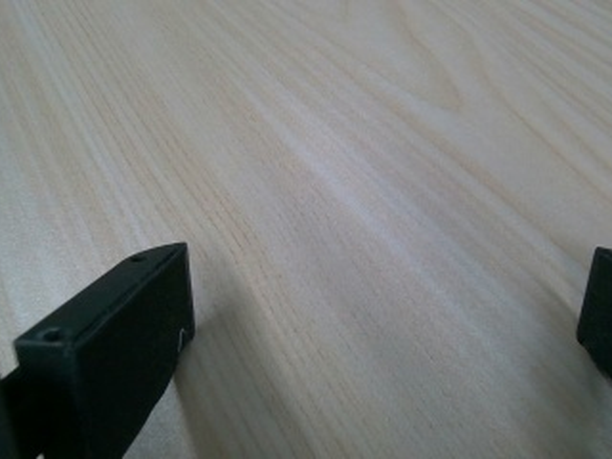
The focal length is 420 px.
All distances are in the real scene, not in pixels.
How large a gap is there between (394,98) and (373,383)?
3.39 inches

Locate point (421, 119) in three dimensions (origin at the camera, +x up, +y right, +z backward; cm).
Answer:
(3.4, 3.6, -12.5)

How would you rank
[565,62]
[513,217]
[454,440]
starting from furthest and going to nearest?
[565,62], [513,217], [454,440]

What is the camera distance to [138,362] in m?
0.064

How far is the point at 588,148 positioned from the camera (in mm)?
116

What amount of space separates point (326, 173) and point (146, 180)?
0.051 m

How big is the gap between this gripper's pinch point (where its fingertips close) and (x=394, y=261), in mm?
7

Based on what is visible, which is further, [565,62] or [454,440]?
[565,62]

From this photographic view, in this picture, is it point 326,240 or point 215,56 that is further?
point 215,56

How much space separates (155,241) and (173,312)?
4.4cm

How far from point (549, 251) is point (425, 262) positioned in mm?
33

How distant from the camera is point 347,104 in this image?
130mm

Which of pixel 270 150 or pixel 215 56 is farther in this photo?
pixel 215 56

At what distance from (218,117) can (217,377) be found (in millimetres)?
77

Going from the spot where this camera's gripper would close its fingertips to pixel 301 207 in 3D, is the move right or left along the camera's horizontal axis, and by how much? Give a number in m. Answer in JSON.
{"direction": "left", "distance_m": 0.020}

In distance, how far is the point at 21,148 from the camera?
0.132 meters

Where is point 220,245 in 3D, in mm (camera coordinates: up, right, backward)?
(-4, -22, -111)

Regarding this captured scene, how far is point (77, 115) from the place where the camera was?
137 millimetres

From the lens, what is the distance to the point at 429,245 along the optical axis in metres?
0.106

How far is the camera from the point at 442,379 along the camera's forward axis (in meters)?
0.091

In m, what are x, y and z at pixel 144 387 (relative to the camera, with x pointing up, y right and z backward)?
(-0.024, -0.025, -0.066)

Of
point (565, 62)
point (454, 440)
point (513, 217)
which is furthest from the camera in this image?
point (565, 62)

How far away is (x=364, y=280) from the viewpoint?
0.103 metres

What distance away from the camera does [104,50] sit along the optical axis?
150mm

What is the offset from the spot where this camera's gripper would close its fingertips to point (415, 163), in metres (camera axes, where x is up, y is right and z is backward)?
(0.026, 0.013, -0.007)

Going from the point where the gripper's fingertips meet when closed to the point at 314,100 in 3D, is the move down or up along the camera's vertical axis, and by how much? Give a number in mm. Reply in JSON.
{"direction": "up", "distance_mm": 47}

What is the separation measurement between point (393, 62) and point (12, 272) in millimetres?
126
